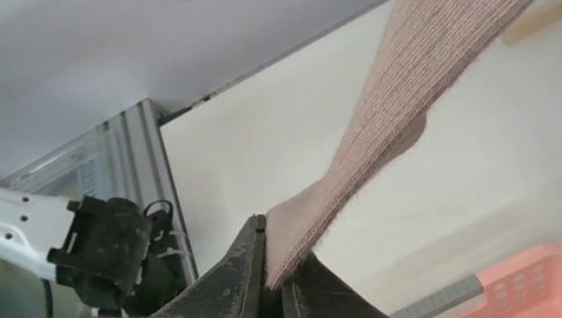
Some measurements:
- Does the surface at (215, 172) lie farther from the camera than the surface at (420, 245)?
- yes
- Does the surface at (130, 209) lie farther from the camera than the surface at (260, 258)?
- yes
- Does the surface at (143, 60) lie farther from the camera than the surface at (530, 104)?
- yes
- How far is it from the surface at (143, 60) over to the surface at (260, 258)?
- ~25.6 inches
